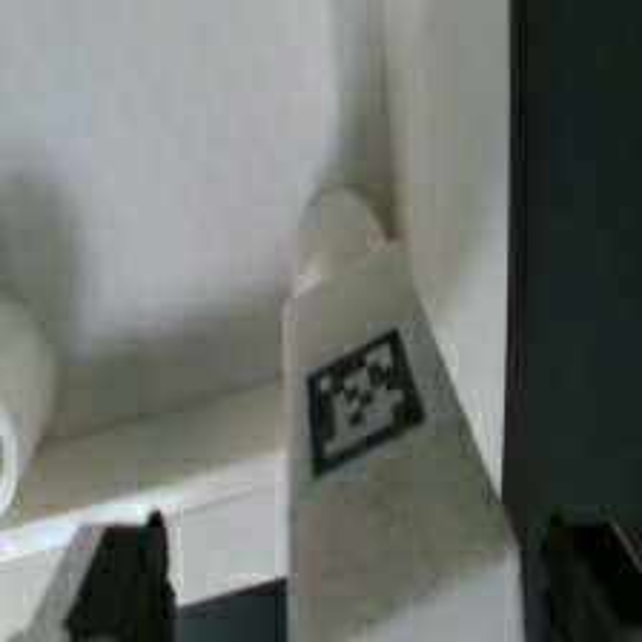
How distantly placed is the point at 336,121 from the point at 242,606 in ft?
0.377

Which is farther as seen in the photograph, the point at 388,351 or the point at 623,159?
the point at 623,159

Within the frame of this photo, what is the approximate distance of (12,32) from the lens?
0.420 feet

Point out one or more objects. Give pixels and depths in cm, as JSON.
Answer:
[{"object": "leg", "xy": [374, 417], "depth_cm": 8.3}, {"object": "tabletop", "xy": [173, 202], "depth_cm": 14.3}]

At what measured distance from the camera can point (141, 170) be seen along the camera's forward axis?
0.460 feet

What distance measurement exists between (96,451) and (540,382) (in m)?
0.160

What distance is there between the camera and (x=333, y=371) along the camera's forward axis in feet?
0.310

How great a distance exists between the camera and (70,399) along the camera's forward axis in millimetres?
156

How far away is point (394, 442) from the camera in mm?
78

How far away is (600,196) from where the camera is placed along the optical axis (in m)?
0.157

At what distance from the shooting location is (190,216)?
0.145 metres

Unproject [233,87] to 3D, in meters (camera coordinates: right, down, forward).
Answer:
(-0.028, -0.039, 0.137)

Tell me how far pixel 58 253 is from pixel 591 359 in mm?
188

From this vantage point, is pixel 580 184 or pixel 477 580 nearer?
pixel 477 580

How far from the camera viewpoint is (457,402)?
7.9cm

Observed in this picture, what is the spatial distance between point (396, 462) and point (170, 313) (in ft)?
0.329

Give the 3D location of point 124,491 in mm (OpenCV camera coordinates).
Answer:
(-61, 30, 139)

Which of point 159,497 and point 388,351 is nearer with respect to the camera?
point 388,351
